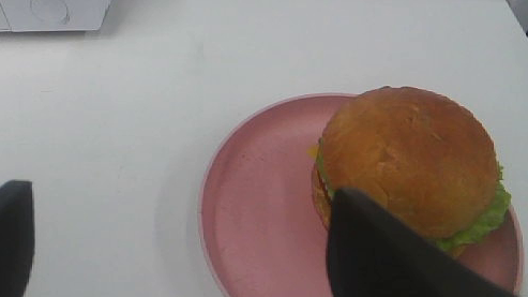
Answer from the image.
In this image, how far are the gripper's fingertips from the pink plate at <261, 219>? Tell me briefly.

The separation between the fingertips and the pink plate at <261, 219> measures 28.2cm.

